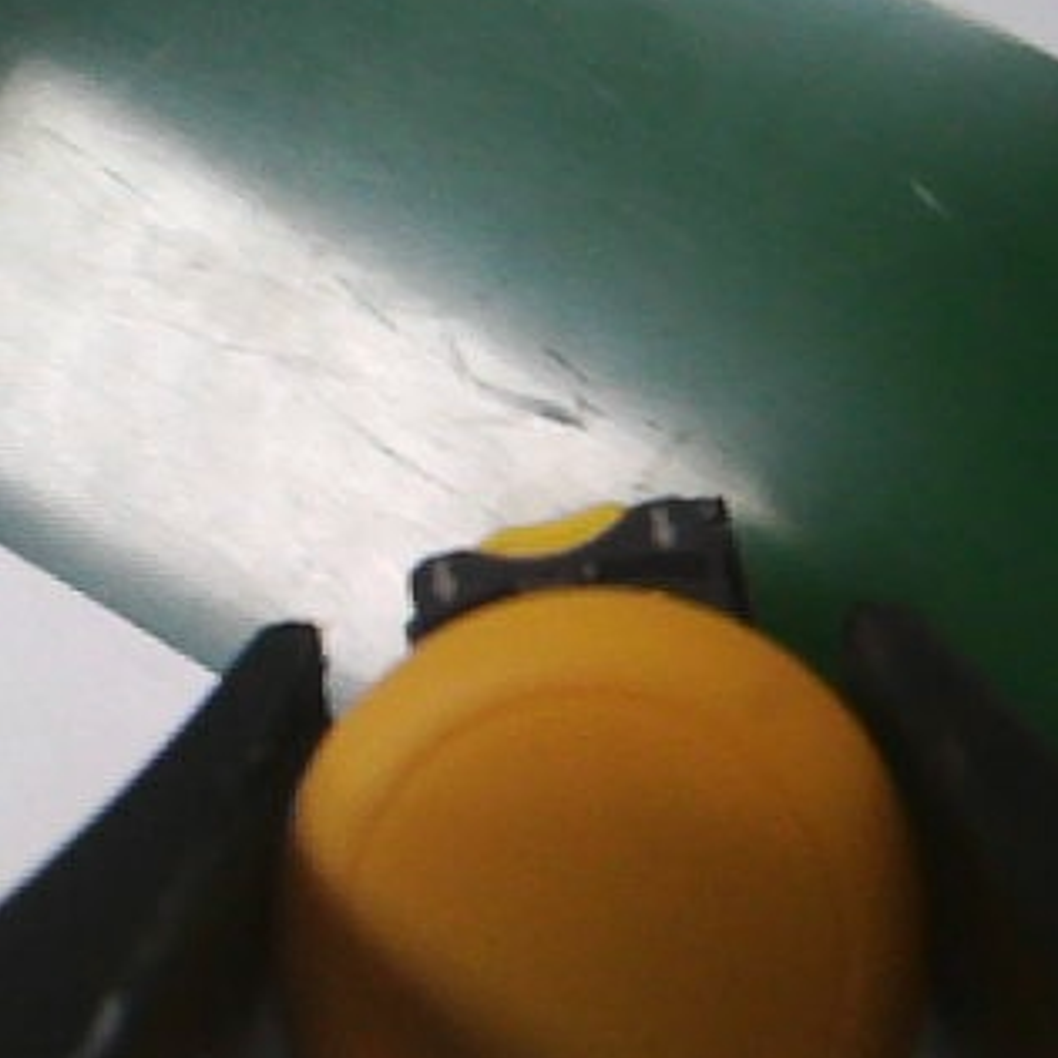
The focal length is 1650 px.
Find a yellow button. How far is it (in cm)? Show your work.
Position in the image: (606, 901)
Edges: (290, 863), (911, 863)
Apparent size = 911 - 290 = 621 px
Physical size ≈ 3.4 cm
Distance = focal length * physical size / apparent size = 1650 * 3.4 / 621 = 9.0 cm
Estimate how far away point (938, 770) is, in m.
0.090
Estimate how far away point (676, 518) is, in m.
0.111
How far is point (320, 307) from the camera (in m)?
0.262
